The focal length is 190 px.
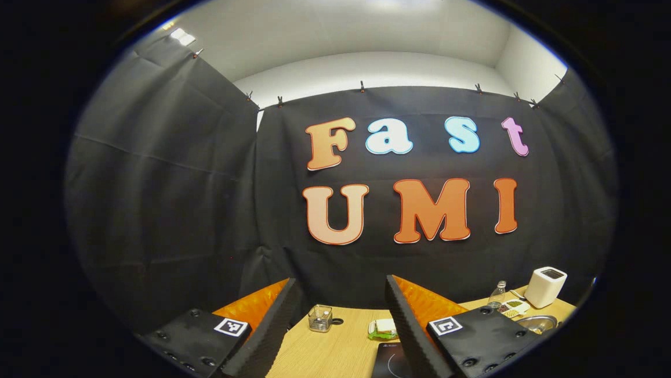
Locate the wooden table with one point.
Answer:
[326, 356]

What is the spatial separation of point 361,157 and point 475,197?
0.604m

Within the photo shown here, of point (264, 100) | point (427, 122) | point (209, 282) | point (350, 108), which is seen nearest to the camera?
point (209, 282)

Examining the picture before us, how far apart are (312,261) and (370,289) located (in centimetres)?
32.5

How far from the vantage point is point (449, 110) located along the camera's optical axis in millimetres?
802

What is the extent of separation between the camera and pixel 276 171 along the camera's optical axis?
3.347ft

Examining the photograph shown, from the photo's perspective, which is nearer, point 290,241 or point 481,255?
point 481,255

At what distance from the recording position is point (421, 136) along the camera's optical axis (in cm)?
82.3

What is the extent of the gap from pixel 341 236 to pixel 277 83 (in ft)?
6.035

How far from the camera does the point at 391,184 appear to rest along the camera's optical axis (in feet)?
2.674

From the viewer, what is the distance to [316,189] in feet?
3.066

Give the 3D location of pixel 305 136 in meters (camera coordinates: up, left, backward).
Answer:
(0.357, 0.179, -1.051)

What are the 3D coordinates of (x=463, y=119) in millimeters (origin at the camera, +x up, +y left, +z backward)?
(435, -682, -759)

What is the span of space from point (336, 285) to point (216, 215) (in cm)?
67.3

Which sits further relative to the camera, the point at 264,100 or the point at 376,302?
the point at 264,100

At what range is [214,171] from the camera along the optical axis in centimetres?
70.3

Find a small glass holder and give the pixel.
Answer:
(320, 318)

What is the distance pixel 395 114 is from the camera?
0.906 meters

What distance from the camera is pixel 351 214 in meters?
0.843
